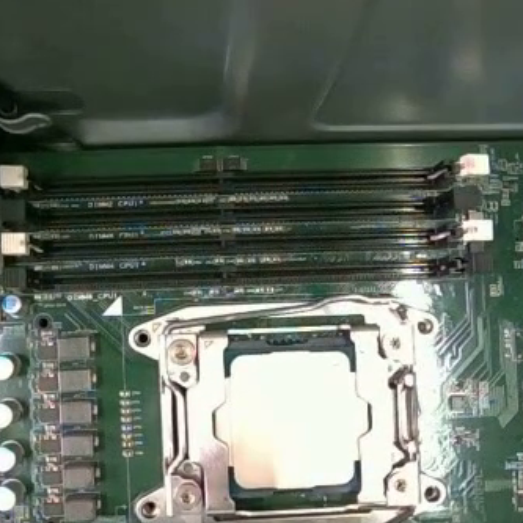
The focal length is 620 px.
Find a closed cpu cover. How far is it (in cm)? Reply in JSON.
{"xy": [198, 445], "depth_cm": 19.8}
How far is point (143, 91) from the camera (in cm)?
17.3
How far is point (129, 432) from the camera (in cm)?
20.3
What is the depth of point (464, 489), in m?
0.208
